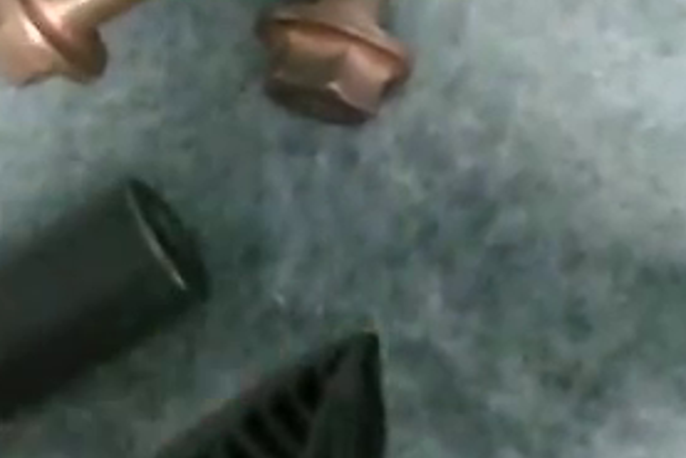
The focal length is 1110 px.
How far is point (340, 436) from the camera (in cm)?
11.3
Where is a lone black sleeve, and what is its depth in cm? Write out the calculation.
Pixel: (43, 303)
Endpoints: (11, 248), (88, 372)
Size in pixels = √((88 − 11)² + (372 − 248)²) = 146 px
Physical size ≈ 1.8 cm
Distance = focal length × physical size ÷ size in pixels = 1110 × 1.8 ÷ 146 = 13.7 cm
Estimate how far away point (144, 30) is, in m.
0.15
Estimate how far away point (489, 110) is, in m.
0.14
